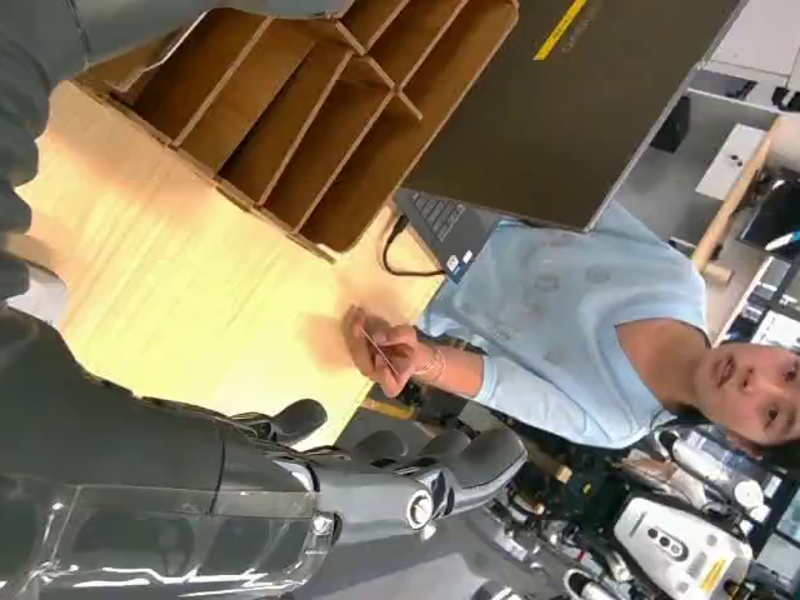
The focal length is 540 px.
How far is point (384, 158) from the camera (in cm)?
32.9
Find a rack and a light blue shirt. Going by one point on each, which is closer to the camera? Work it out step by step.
Rack: at (301, 106), depth ≈ 30.1 cm
Light blue shirt: at (556, 284), depth ≈ 97.3 cm
Comparison: 30.1 < 97.3
Closer: rack
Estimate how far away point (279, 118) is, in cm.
30.6
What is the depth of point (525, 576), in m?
3.010
